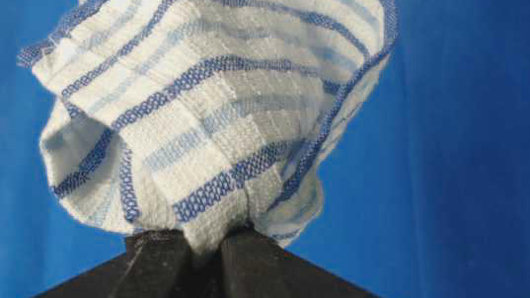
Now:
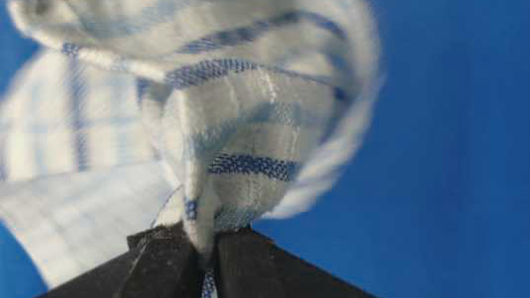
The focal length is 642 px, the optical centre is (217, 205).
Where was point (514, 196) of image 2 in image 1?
[369, 266]
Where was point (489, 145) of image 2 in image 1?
[347, 231]
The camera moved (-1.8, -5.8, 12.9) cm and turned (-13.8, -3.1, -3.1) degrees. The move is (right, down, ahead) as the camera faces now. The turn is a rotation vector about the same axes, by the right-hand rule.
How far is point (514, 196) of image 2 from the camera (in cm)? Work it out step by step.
Same point in image 1: (369, 266)
Lens distortion: small
Without the rotation = (369, 266) rotated by (13.8, 3.1, 3.1) degrees = (408, 120)
Parallax in x = 408 − 514 = -106 px
Pixels from centre = 408 − 217 = 191 px
Depth = (focal length × move right − pixels from centre × move ahead) ÷ parallax = (642 × (-1.8) − 191 × 12.9) ÷ (-106) = (-1155.6 − 2463.9) ÷ (-106) = -3619.5 ÷ (-106) = 34.1 cm
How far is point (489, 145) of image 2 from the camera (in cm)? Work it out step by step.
Same point in image 1: (347, 231)
Lens distortion: small
Without the rotation = (347, 231) rotated by (13.8, 3.1, 3.1) degrees = (389, 82)
Parallax in x = 389 − 489 = -100 px
Pixels from centre = 389 − 217 = 172 px
Depth = (focal length × move right − pixels from centre × move ahead) ÷ parallax = (642 × (-1.8) − 172 × 12.9) ÷ (-100) = (-1155.6 − 2218.8) ÷ (-100) = -3374.4 ÷ (-100) = 33.7 cm
